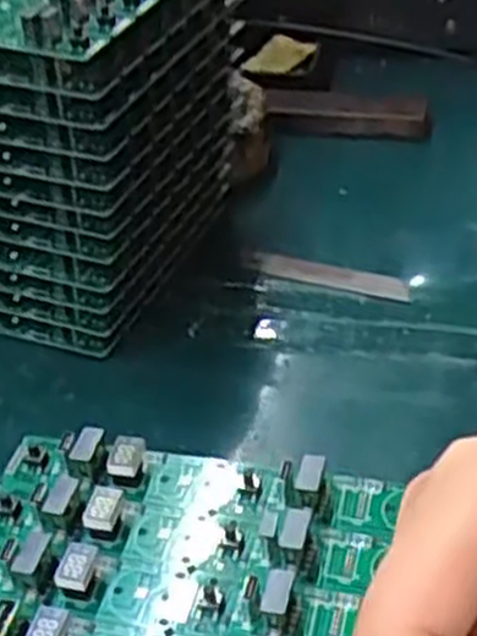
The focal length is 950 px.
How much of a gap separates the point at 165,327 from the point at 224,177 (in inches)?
4.33

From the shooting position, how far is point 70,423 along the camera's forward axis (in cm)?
44.3

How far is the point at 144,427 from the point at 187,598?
19.2cm

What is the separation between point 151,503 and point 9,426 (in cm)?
18.3

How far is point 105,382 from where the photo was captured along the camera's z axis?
1.509 feet

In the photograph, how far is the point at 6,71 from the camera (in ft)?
1.331

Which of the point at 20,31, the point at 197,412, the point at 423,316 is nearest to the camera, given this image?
the point at 20,31

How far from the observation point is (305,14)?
69.5 centimetres

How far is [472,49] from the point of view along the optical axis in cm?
68.3

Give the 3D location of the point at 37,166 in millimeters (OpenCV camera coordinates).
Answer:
(-87, -63, 430)

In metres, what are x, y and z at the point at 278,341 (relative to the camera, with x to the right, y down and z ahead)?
(0.020, 0.013, 0.478)

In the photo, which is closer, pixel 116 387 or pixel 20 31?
pixel 20 31

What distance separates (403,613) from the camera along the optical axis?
16.1 cm

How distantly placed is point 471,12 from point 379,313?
0.929 feet

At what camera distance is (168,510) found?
276 millimetres

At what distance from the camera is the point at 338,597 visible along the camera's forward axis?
0.246 meters

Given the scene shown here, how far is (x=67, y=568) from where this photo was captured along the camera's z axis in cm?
24.9

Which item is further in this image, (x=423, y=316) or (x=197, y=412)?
(x=423, y=316)

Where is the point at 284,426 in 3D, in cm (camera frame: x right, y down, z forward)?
(2.1, 5.0, 43.3)

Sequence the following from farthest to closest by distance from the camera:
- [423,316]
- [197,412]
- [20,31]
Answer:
[423,316], [197,412], [20,31]

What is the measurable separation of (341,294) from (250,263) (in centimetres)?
5.7

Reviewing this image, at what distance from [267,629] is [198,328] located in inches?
10.30
